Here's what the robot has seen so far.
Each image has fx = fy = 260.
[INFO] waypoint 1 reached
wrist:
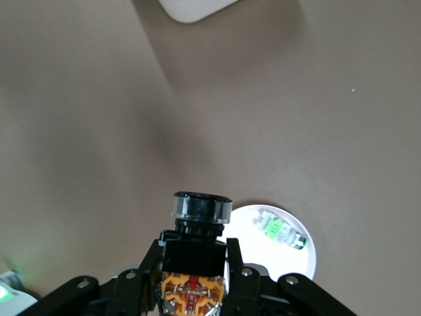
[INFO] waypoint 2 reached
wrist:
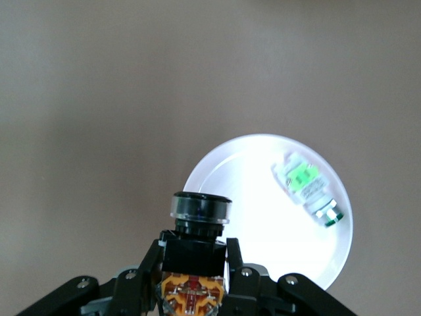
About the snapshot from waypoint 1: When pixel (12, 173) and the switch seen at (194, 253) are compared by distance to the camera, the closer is the switch seen at (194, 253).
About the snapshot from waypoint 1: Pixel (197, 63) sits 0.445 m from the camera.
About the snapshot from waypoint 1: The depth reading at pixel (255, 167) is 0.442 m.
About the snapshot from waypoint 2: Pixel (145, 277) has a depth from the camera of 0.119 m.
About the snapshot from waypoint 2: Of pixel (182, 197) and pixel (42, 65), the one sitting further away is pixel (42, 65).
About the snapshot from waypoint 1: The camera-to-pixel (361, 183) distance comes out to 0.425 m.
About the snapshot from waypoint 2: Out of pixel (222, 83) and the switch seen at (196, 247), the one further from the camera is pixel (222, 83).
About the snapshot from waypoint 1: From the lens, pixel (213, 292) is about 0.128 m away.
